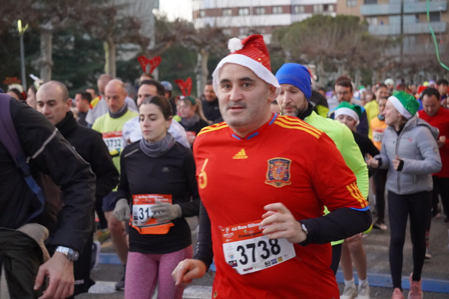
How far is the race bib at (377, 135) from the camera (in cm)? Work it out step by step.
Edges: (378, 128), (378, 142)
Real size parallel to the image plane ≈ 16.0 cm
Size in pixels = 142 − 128 = 14 px
Focal length ≈ 1020 px
Distance from the camera = focal length × real size ÷ size in pixels = 1020 × 16.0 ÷ 14 = 1165.7 cm
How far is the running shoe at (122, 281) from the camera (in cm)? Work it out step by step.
Edges: (123, 265), (121, 291)
Real size parallel to the image plane ≈ 21.5 cm
Size in pixels = √((123 − 121)² + (291 − 265)²) = 26 px
Distance from the camera = focal length × real size ÷ size in pixels = 1020 × 21.5 ÷ 26 = 843.5 cm
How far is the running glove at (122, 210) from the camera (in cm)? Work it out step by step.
Edges: (122, 198), (121, 221)
Real size parallel to the image plane ≈ 10.9 cm
Size in pixels = √((122 − 121)² + (221 − 198)²) = 23 px
Distance from the camera = focal length × real size ÷ size in pixels = 1020 × 10.9 ÷ 23 = 483.4 cm
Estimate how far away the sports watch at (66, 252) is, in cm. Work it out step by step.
Edges: (56, 247), (78, 258)
Real size parallel to the image plane ≈ 7.8 cm
Size in pixels = √((78 − 56)² + (258 − 247)²) = 25 px
Distance from the camera = focal length × real size ÷ size in pixels = 1020 × 7.8 ÷ 25 = 318.2 cm
